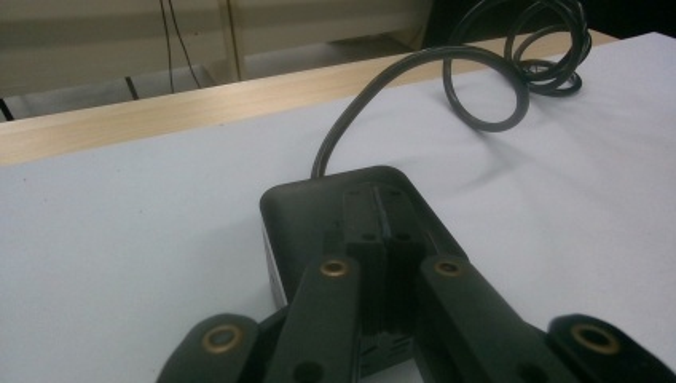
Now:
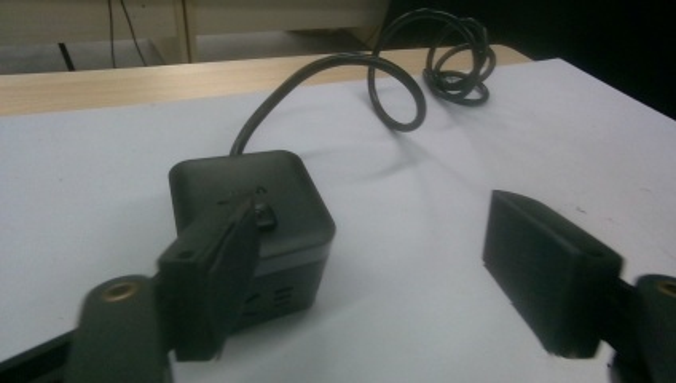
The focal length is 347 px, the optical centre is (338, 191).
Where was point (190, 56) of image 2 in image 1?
[240, 77]
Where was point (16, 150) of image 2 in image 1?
[97, 183]
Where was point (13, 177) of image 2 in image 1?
[95, 212]
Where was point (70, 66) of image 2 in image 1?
[135, 96]
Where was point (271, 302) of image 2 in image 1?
[386, 352]
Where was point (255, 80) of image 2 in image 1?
[318, 91]
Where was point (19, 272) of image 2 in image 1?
[107, 315]
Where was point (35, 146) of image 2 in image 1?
[114, 177]
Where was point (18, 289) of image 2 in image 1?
[106, 336]
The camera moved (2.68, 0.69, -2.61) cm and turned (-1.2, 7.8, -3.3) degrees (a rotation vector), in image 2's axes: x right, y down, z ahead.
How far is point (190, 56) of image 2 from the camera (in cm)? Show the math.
Same point in image 1: (240, 77)
Lens distortion: small
Corrected for the turn = (240, 77) rotated by (1.2, -7.8, 3.3) degrees = (193, 56)
Shift in x = 193 - 190 = 3 px, too small to triangulate
Depth ≈ 130.9 cm
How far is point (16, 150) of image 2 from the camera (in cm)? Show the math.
Same point in image 1: (97, 183)
Lens distortion: small
Corrected for the turn = (97, 183) rotated by (1.2, -7.8, 3.3) degrees = (20, 157)
Shift in y = 157 - 150 = 7 px, too small to triangulate
Depth ≈ 21.1 cm
